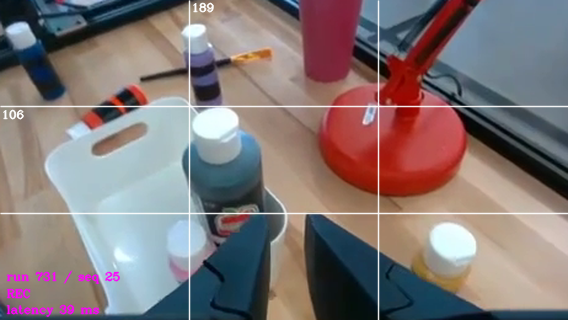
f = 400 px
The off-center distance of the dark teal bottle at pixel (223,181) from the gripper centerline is 31 mm left.
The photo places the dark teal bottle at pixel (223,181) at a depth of 234 mm.
